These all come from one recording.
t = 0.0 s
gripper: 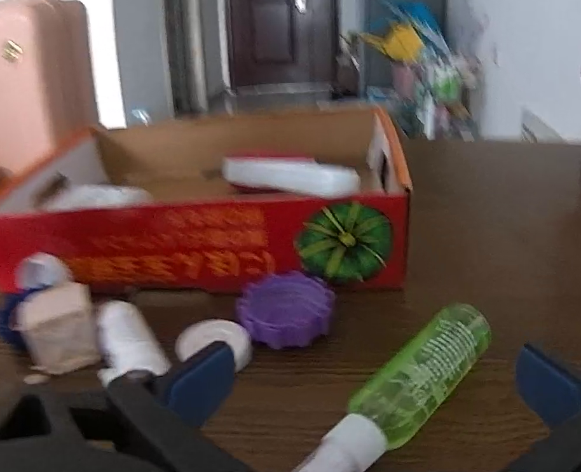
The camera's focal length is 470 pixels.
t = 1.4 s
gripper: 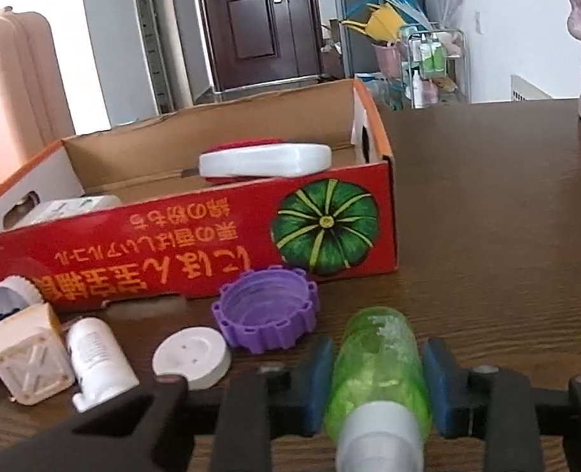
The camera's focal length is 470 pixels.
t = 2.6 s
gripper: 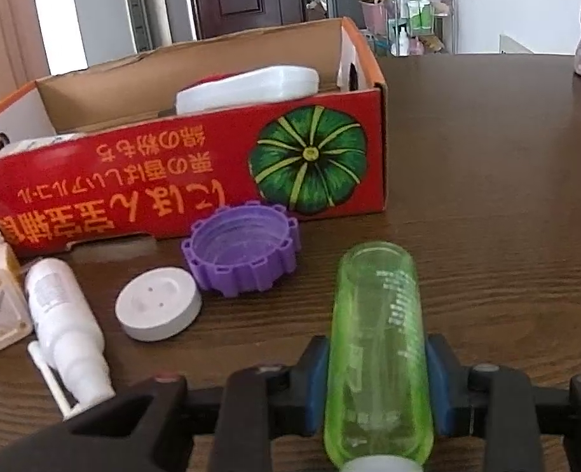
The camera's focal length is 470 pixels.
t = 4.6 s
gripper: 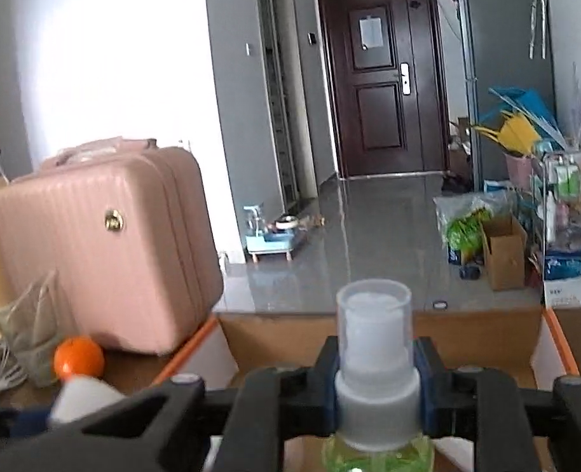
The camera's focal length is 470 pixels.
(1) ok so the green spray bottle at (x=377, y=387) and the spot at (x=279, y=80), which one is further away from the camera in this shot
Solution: the spot at (x=279, y=80)
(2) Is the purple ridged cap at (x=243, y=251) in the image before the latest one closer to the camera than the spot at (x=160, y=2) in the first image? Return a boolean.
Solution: true
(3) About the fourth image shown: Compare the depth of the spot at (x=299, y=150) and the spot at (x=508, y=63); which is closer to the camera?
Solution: the spot at (x=508, y=63)
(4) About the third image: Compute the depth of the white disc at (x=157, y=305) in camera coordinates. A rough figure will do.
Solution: about 0.21 metres
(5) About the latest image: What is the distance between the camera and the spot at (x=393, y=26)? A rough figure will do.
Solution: about 4.33 metres
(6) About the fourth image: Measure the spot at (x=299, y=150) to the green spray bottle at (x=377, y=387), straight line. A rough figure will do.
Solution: about 4.14 metres
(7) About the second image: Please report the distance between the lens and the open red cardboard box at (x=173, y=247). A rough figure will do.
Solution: about 0.27 metres
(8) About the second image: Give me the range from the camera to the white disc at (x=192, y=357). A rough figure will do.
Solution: about 0.23 metres
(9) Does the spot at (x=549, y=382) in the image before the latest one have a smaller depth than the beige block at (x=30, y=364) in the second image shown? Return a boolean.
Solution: true
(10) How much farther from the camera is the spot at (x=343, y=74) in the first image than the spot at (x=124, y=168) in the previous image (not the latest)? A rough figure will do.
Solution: 4.14 metres
